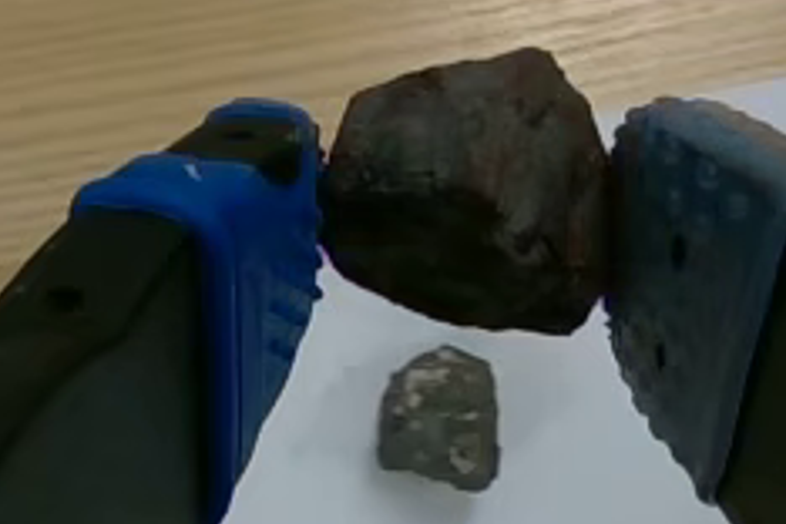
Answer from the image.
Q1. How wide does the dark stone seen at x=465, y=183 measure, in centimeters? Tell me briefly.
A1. The width across the dark stone seen at x=465, y=183 works out to 3.2 centimetres.

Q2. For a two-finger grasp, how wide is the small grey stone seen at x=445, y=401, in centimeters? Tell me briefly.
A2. The width of the small grey stone seen at x=445, y=401 is 2.0 centimetres.

